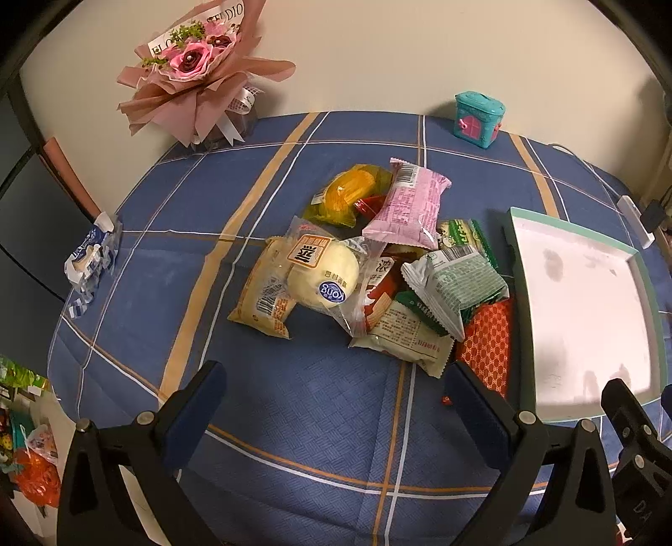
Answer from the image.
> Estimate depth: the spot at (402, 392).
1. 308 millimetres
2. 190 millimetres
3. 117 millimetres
2. 190 millimetres
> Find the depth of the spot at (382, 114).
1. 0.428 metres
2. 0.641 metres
1. 0.428 metres
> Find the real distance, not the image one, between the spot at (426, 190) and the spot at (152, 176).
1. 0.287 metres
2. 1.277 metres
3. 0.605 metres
3. 0.605 metres
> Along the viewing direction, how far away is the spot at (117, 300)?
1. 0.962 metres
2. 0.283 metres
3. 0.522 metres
2. 0.283 metres
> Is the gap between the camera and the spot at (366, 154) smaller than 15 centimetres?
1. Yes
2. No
2. No
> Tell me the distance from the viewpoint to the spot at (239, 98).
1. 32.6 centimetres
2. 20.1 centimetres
1. 32.6 centimetres
